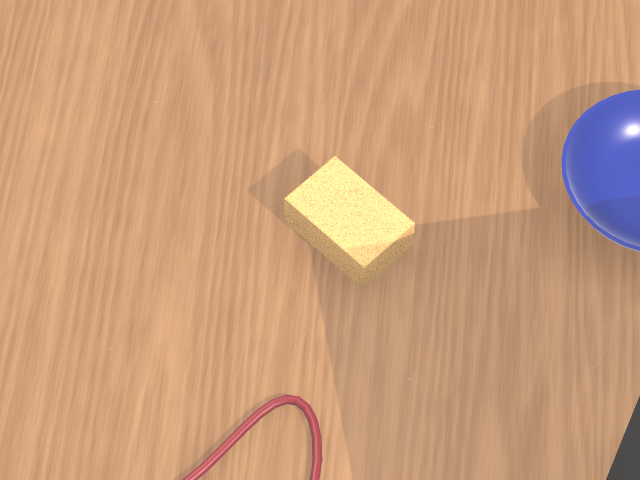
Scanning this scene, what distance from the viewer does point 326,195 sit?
113.2cm

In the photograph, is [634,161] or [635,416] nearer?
[635,416]

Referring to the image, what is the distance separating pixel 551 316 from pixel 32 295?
33.6cm

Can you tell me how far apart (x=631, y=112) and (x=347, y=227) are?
21.7 cm

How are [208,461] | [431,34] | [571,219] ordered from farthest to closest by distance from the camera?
[431,34]
[571,219]
[208,461]

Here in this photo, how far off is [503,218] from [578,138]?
7.4 centimetres

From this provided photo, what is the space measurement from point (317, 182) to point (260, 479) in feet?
0.66

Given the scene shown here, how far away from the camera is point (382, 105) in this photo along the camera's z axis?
1.20 m

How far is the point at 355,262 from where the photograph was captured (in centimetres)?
111.1

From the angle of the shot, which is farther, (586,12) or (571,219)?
(586,12)

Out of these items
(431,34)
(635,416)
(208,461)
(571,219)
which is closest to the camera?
(635,416)

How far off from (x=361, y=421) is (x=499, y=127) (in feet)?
0.79

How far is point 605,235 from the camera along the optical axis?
1118 mm

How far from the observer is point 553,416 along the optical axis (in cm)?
108.8

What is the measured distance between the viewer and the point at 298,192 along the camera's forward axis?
1133 mm

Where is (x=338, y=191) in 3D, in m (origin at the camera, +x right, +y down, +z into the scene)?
(0.012, -0.032, 1.134)

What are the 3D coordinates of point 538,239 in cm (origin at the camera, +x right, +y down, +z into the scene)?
(14.5, 0.0, 115.2)

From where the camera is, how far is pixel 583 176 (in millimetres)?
1163

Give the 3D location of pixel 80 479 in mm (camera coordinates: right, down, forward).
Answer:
(-146, 146, 1064)

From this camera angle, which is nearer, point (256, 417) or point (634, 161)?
point (256, 417)

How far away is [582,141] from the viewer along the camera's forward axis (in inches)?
45.95

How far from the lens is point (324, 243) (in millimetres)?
1130

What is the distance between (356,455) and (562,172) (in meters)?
0.23
